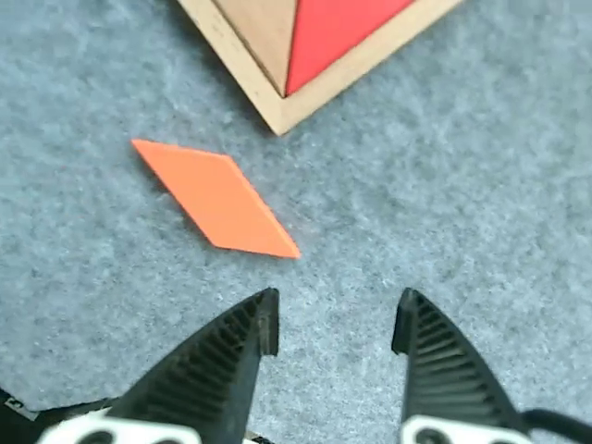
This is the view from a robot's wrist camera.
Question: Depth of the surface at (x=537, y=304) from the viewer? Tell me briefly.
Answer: Approximately 18.5 cm.

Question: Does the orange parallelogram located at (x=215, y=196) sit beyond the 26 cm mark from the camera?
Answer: No.

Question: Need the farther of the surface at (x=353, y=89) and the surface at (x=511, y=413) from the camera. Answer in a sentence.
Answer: The farther one is the surface at (x=353, y=89).

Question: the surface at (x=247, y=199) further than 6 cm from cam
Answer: Yes.

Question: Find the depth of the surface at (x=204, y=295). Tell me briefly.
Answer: About 17.3 cm from the camera.

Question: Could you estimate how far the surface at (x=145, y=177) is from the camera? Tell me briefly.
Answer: Looks like 16.0 cm.

